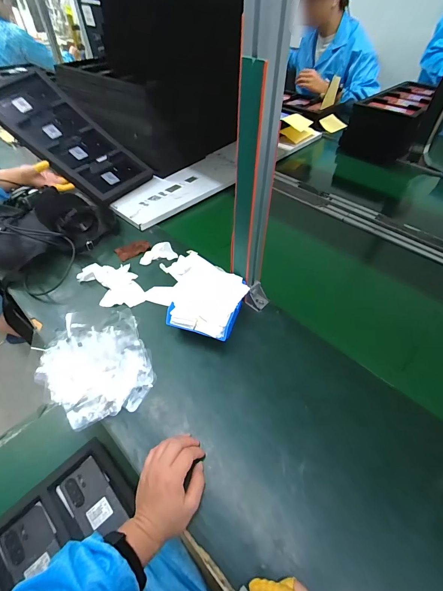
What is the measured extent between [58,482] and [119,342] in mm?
336

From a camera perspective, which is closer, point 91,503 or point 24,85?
point 91,503

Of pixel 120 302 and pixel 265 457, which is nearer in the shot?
pixel 265 457

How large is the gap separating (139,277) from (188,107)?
2.452ft

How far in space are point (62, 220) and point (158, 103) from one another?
614 mm

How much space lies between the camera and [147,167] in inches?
38.17

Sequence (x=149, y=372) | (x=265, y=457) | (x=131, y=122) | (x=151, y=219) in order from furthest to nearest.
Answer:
(x=131, y=122)
(x=151, y=219)
(x=149, y=372)
(x=265, y=457)

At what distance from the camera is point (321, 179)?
1.461 meters

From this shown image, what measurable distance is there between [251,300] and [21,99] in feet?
3.107

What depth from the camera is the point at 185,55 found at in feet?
3.280

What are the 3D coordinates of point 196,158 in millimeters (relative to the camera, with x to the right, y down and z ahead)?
(-96, -521, 1131)

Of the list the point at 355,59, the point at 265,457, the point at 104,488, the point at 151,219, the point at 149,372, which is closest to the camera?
the point at 265,457

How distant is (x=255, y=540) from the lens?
0.389m

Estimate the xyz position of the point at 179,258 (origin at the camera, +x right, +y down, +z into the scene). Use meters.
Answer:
(-0.103, -0.090, 0.732)

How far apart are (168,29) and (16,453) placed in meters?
1.295

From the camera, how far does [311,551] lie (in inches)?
15.01

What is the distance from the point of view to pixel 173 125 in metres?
1.120

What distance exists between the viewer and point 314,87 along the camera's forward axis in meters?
1.570

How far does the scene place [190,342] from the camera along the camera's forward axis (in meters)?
0.594

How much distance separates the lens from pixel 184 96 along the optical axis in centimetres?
106.7

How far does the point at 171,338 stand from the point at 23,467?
0.468 metres

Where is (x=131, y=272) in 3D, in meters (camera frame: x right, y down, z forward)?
(-0.217, -0.057, 0.720)
